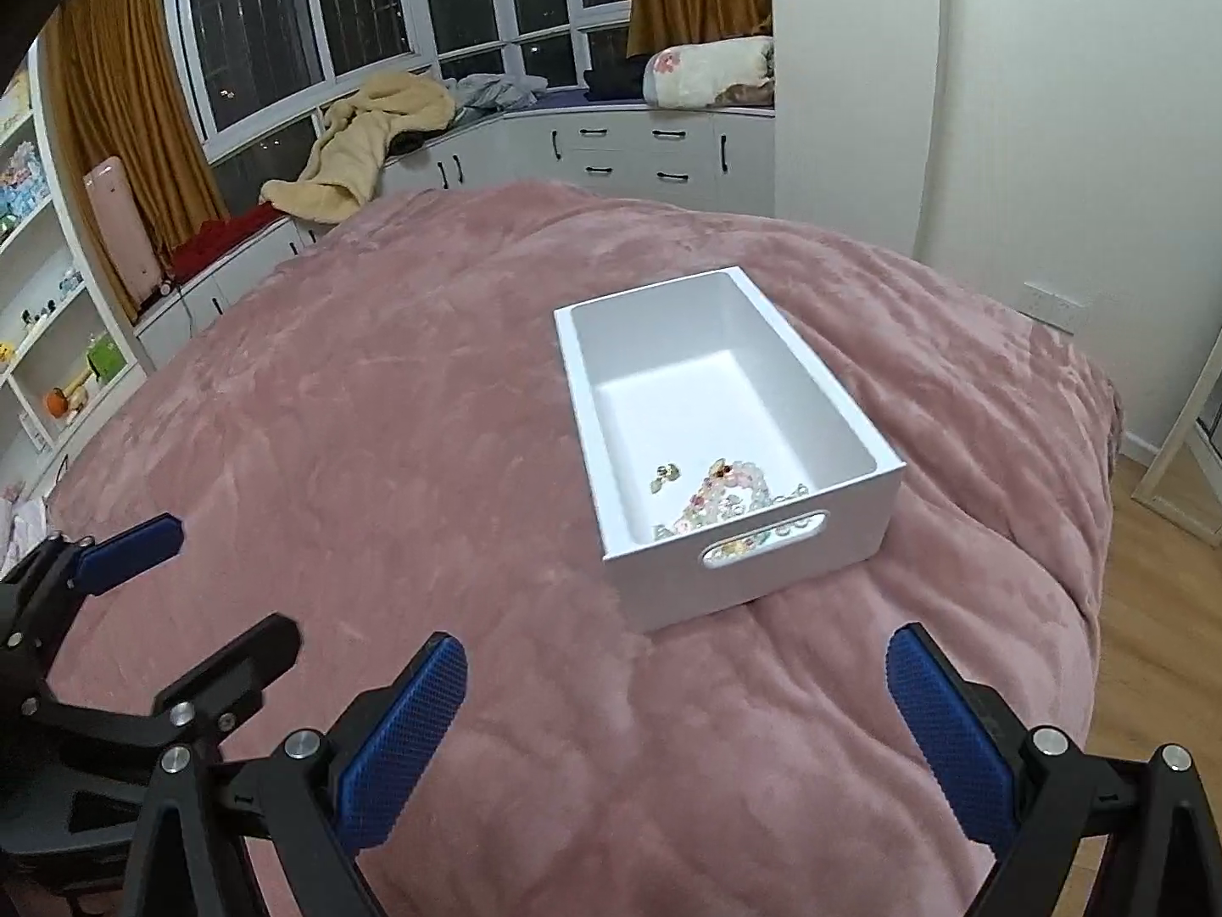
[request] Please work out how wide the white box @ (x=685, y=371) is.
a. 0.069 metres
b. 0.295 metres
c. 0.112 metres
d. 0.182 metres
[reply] d
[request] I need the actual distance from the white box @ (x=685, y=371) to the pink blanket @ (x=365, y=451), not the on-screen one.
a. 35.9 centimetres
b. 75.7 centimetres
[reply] a
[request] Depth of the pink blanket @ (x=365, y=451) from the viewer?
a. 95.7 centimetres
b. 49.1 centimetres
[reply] b
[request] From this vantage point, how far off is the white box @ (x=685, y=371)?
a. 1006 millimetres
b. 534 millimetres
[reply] b
